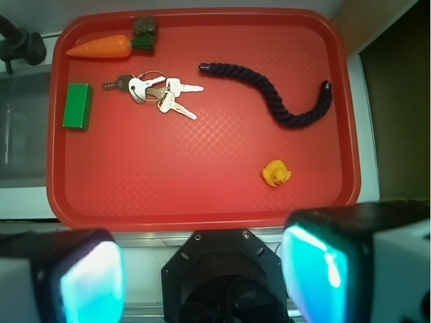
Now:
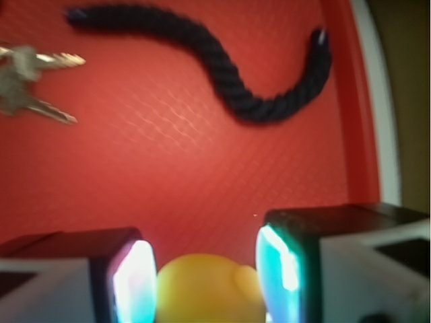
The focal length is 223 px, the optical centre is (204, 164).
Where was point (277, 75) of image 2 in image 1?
[302, 104]
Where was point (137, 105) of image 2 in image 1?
[229, 113]
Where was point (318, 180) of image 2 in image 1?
[323, 162]
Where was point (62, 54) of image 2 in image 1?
[192, 85]
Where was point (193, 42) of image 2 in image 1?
[260, 85]
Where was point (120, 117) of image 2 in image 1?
[220, 119]
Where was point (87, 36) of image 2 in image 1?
[207, 77]
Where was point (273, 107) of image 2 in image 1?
[299, 120]
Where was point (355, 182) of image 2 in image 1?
[345, 165]
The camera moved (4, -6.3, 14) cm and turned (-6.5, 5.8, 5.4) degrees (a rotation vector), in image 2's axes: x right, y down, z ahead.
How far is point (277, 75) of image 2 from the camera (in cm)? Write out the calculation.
In image 1: (302, 104)
Lens distortion: small
With the camera's turn undone = (302, 104) rotated by (6.5, -5.8, -5.4) degrees = (272, 71)
Shift in x = 272 - 277 = -5 px, too small to triangulate
Depth by eye ≈ 15.9 cm
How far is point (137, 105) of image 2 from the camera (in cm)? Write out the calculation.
In image 1: (229, 113)
Lens distortion: small
With the camera's turn undone = (229, 113) rotated by (6.5, -5.8, -5.4) degrees = (201, 85)
Shift in x = 201 - 137 = 64 px
Pixels from centre = 201 - 204 = -3 px
Depth = (focal length × move right - pixels from centre × move ahead) / shift = (223 × 4 - (-3) × 14) / 64 = (892 - (-42)) / 64 = 934 / 64 = 14.6 cm
